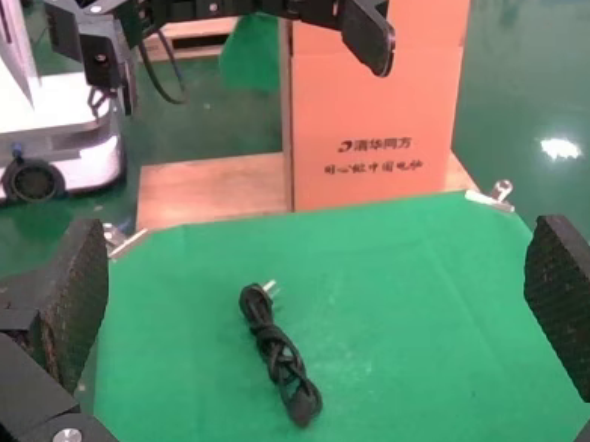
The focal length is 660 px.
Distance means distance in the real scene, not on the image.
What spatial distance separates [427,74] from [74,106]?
47.44 inches

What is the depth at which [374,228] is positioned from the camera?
3.093 feet

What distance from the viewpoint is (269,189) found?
2.027 m

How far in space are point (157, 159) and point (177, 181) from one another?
268 millimetres

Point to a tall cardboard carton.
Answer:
[374,86]

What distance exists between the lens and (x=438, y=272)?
864mm

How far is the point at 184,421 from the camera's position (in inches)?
26.70

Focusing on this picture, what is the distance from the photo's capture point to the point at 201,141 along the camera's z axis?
2404 mm

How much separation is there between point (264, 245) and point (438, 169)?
0.825 m

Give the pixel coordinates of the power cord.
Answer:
[279, 358]

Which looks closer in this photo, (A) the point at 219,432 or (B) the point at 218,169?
(A) the point at 219,432

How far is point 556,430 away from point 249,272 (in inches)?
15.96

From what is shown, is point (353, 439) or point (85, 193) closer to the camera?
point (353, 439)

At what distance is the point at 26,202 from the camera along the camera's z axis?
7.223ft

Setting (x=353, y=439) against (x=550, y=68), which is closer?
(x=353, y=439)

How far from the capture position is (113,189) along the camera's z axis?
2.211 m

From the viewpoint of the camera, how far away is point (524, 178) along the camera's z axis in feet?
6.722

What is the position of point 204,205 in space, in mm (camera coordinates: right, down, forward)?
(-273, -46, 1971)

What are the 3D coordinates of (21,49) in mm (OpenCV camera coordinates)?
(-848, -534, 2002)
